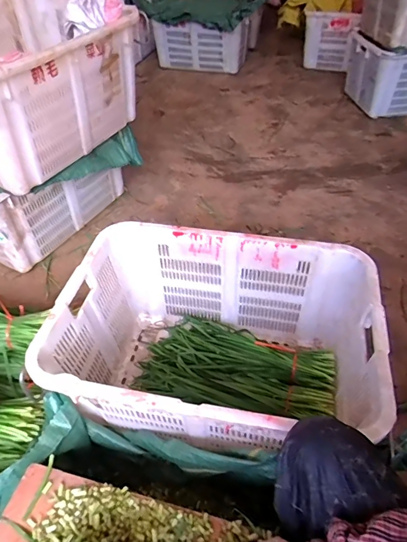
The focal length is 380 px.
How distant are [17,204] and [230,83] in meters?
1.665

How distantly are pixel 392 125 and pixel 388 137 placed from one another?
12.0 centimetres

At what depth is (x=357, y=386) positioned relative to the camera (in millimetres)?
779

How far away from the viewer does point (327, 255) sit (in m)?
0.913

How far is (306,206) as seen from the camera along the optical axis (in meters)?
1.550

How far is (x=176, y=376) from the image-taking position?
0.958 m

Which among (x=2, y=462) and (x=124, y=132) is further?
(x=124, y=132)

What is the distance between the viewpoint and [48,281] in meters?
1.346

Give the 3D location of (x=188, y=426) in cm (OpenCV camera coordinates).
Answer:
(-3.1, 31.3, 76.9)

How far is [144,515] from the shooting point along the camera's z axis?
0.609m

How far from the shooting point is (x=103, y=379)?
100.4cm

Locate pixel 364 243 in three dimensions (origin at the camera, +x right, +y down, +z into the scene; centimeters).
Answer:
(59.8, -10.3, 141.9)

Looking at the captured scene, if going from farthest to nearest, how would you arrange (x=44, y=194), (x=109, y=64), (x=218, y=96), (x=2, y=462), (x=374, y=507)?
(x=218, y=96), (x=44, y=194), (x=109, y=64), (x=2, y=462), (x=374, y=507)

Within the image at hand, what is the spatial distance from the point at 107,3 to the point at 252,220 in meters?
0.850

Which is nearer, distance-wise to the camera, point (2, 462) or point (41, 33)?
point (2, 462)

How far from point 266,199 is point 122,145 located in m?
0.620

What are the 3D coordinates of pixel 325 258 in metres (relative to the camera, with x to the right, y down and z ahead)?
(0.291, -0.029, 0.914)

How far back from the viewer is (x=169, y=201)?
1.616m

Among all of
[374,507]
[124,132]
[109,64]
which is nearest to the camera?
[374,507]

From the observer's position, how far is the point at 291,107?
2.148m

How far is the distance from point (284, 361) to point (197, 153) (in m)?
1.218

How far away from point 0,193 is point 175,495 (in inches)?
36.85
